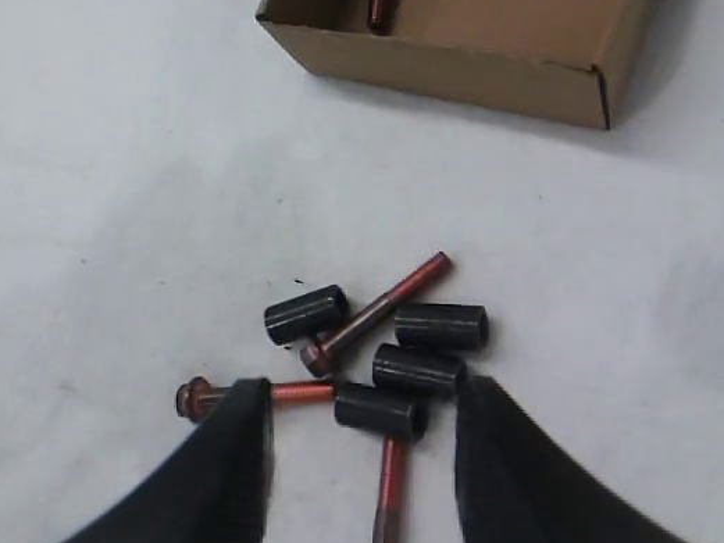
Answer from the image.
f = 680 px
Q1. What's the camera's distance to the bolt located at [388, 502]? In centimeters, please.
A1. 25.9 centimeters

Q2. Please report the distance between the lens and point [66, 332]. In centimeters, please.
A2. 33.6 centimeters

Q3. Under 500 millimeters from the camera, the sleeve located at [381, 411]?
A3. yes

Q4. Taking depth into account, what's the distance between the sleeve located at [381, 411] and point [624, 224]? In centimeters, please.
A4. 11.4 centimeters

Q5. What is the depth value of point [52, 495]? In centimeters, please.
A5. 32.1 centimeters

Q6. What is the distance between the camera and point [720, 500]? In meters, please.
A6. 0.229 meters

